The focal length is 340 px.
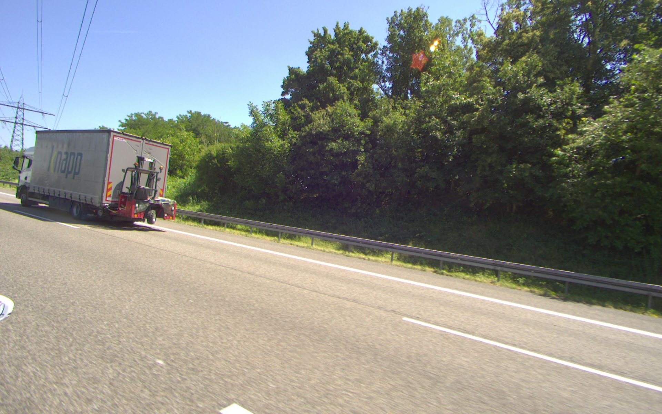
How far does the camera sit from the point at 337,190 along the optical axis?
67.6ft

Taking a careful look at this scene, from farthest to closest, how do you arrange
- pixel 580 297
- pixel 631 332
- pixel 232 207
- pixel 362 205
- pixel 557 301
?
pixel 232 207
pixel 362 205
pixel 580 297
pixel 557 301
pixel 631 332

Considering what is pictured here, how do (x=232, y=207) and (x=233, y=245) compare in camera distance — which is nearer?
(x=233, y=245)

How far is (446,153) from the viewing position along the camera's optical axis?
1845 centimetres

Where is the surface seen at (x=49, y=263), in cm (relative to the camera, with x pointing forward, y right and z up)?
(624, -518, -84)

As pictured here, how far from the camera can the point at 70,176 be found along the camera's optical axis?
14.6 meters

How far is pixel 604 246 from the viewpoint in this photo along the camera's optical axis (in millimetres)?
13809

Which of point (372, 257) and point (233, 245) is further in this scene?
point (372, 257)

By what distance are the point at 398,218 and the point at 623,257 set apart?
10.1 meters

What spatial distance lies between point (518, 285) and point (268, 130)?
54.3 ft

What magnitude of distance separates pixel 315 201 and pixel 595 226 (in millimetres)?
15120

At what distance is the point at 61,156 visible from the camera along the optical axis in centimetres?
1517

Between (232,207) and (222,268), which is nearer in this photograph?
(222,268)

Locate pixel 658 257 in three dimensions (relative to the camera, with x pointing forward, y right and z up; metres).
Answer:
(12.57, 12.04, -1.47)

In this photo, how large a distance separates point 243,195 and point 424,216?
12.9m

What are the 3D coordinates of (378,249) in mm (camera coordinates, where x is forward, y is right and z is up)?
(13915, 1893, -1300)

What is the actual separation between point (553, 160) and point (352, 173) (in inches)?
495

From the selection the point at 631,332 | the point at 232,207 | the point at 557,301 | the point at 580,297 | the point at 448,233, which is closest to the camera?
the point at 631,332

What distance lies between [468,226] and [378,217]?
4.90 metres

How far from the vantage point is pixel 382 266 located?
12.4 metres

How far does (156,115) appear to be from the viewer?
59.6m

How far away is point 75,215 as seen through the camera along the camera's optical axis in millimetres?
16577

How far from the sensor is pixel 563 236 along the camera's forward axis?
15.6m
